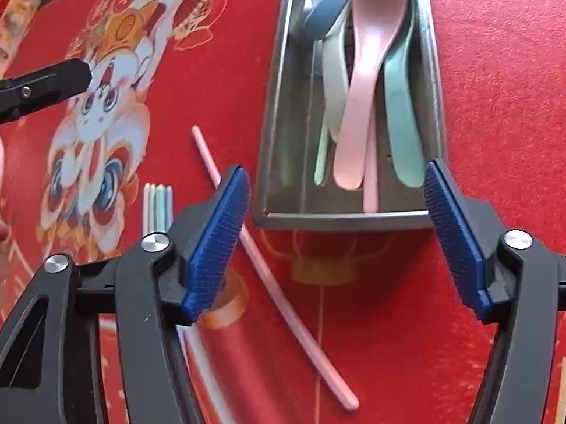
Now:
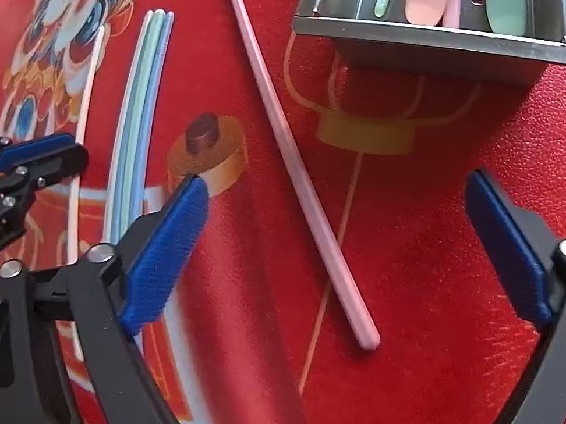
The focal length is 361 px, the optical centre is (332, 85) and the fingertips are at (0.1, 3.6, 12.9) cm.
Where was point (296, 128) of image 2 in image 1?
[276, 273]
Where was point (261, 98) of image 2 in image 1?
[247, 255]
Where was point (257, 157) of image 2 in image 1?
[254, 296]
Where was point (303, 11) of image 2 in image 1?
[257, 208]
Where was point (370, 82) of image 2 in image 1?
[319, 239]
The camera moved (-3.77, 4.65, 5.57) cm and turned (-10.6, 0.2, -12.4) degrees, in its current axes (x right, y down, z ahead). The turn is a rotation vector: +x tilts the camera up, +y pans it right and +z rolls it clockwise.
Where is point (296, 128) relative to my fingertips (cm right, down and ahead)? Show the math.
Same point in image 1: (276, 273)
Lens distortion: too large to triangulate
Depth ≈ 15.0 cm
Right of the camera = (x − centre x) × depth ÷ focal length = (296 − 332) × 15.0 ÷ 361 = -1.5 cm
Down from the camera = (y − centre y) × depth ÷ focal length = (128 − 85) × 15.0 ÷ 361 = 1.8 cm
Offset = (right, down, depth) − fingertips = (-1.5, 1.8, 15.0) − (0.1, 3.6, 12.9) = (-1.6, -1.8, 2.1) cm
If I closed now, would that point be between the fingertips? no
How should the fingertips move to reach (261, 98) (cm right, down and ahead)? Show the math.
Same point in image 1: (247, 255)
Lens distortion: too large to triangulate
Depth ≈ 16.1 cm
Right of the camera = (x − centre x) × depth ÷ focal length = (261 − 332) × 16.1 ÷ 361 = -3.2 cm
Down from the camera = (y − centre y) × depth ÷ focal length = (98 − 85) × 16.1 ÷ 361 = 0.6 cm
Offset = (right, down, depth) − fingertips = (-3.2, 0.6, 16.1) − (0.1, 3.6, 12.9) = (-3.3, -3.0, 3.2) cm
If I closed now, would that point be between the fingertips? no
